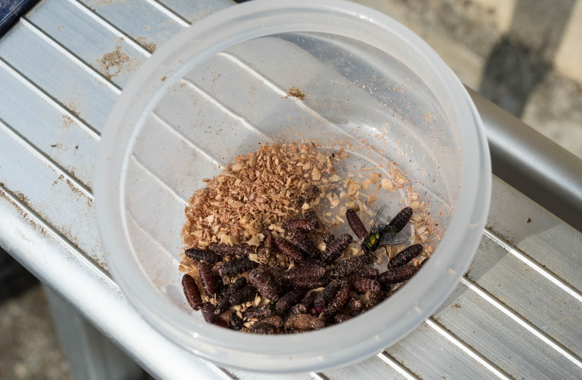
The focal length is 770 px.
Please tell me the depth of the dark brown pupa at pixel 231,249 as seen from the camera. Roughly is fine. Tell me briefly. 20 centimetres or so.
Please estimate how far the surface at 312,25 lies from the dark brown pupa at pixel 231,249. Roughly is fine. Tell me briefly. Estimated: 6 centimetres.
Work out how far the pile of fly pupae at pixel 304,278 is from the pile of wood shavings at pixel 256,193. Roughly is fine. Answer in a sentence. My estimate is 3 centimetres.
